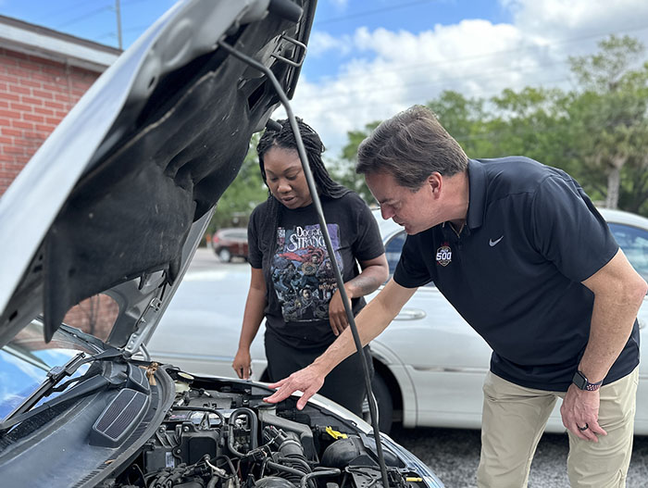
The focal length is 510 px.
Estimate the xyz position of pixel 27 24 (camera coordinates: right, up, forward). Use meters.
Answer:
(-2.70, 2.00, 4.64)

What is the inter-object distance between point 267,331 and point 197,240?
0.69 m

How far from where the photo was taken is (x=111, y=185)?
3.05 feet

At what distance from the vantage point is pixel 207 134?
1181mm

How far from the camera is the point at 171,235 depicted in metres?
1.25

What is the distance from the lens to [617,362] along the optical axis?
1.80 metres

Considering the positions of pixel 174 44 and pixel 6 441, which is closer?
pixel 174 44

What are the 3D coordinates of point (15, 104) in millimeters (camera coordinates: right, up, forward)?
(-2908, 1317, 4797)

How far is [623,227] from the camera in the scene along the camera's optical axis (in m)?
3.24

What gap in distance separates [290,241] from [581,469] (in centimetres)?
146

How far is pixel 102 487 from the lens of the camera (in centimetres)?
123

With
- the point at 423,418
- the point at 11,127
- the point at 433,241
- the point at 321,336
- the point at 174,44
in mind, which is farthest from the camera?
the point at 11,127

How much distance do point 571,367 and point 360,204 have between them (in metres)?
1.12

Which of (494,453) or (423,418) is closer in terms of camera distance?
(494,453)

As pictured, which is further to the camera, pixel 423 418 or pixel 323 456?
pixel 423 418

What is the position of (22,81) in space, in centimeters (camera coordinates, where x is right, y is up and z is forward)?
(-286, 155, 484)

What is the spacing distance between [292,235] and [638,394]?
2.26m

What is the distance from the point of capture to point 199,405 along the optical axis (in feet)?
6.50

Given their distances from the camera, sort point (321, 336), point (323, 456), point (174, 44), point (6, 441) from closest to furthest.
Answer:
point (174, 44) < point (6, 441) < point (323, 456) < point (321, 336)

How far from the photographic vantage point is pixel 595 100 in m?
28.7

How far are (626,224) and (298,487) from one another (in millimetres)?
2827

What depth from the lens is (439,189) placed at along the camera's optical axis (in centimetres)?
171

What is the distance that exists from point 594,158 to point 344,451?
30415mm
